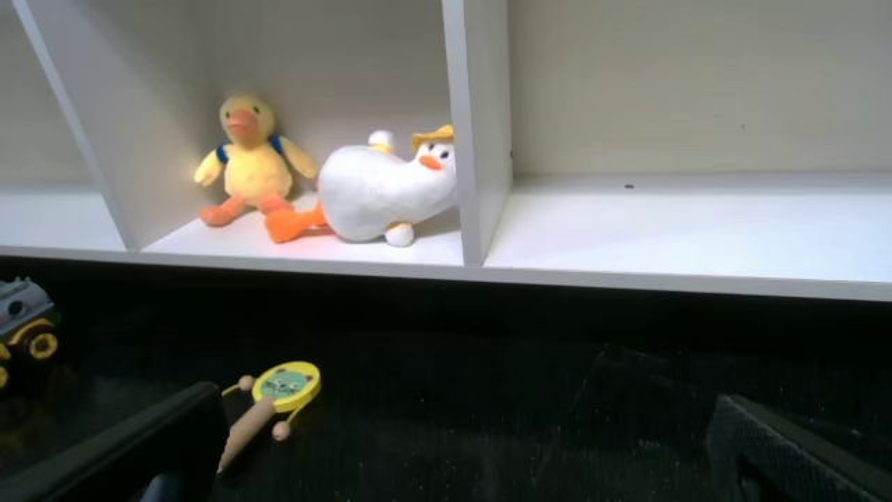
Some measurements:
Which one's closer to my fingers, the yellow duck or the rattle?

the rattle

